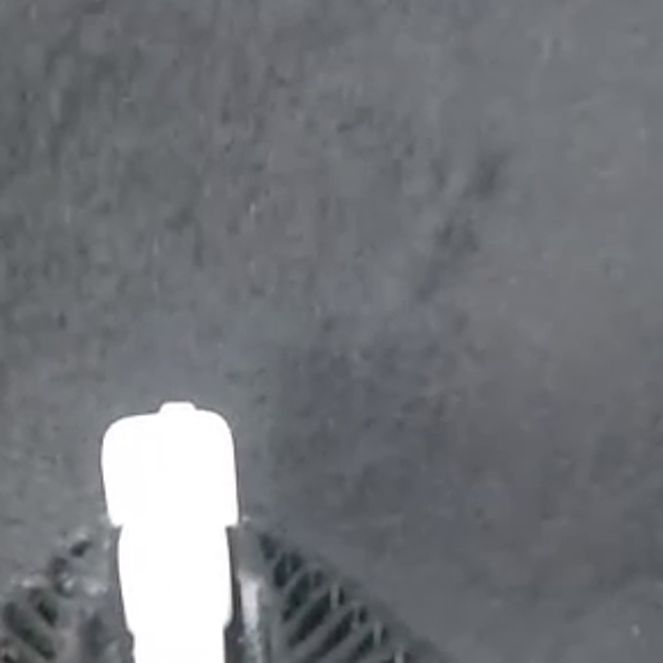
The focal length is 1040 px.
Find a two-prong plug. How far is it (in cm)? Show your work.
Pixel: (168, 487)
Opposite edges: (120, 578), (230, 566)
Span in the image = √((230 - 120)² + (578 - 566)²) = 111 px
Actual span ≈ 1.3 cm
Distance from the camera = focal length × actual span / span in the image = 1040 × 1.3 / 111 = 12.2 cm
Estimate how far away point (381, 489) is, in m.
0.156
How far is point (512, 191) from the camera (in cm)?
14.8
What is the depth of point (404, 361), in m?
0.152
